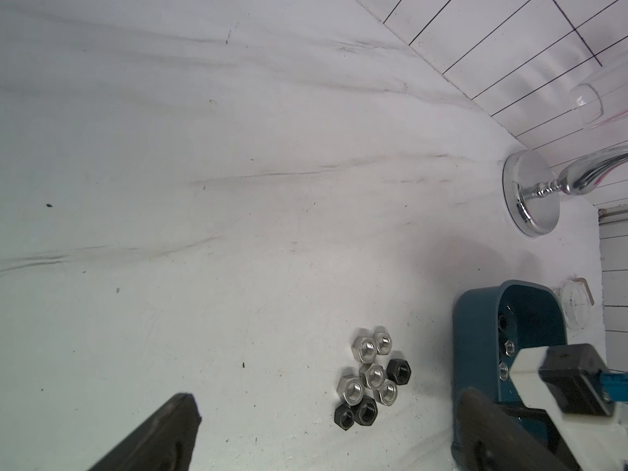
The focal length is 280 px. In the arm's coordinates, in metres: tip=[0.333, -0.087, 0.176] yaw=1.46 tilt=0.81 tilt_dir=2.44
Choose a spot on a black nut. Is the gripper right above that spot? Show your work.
Black nut: pixel (399, 372)
Going straight down, the gripper lands at: (219, 341)
Offset right in the picture ≈ 0.200 m
Offset up in the picture ≈ -0.046 m
Picture right, in the arm's axes = (cos(yaw), sin(yaw)) = (cos(1.46), sin(1.46)) = (0.111, 0.994)
Picture up, in the arm's axes = (-sin(yaw), cos(yaw)) = (-0.994, 0.111)
Move = offset right · picture right + offset up · picture up = 0.200 · (0.111, 0.994) + (-0.046) · (-0.994, 0.111) = (0.068, 0.194) m
Target = tip + move = (0.333, -0.087) + (0.068, 0.194) = (0.401, 0.107) m
Length of the move = √(0.068² + 0.194²) = 0.206 m
Lined up (within 0.02 m)? 0.206 ≥ 0.02, so no
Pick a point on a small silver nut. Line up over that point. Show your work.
Small silver nut: pixel (350, 385)
Going straight down, the gripper lands at: (219, 341)
Offset right in the picture ≈ 0.131 m
Offset up in the picture ≈ -0.051 m
Picture right, in the arm's axes = (cos(yaw), sin(yaw)) = (cos(1.46), sin(1.46)) = (0.111, 0.994)
Picture up, in the arm's axes = (-sin(yaw), cos(yaw)) = (-0.994, 0.111)
Move = offset right · picture right + offset up · picture up = 0.131 · (0.111, 0.994) + (-0.051) · (-0.994, 0.111) = (0.065, 0.125) m
Target = tip + move = (0.333, -0.087) + (0.065, 0.125) = (0.398, 0.038) m
Length of the move = √(0.065² + 0.125²) = 0.141 m
Lined up already (within 0.02 m)? 0.141 ≥ 0.02, so no
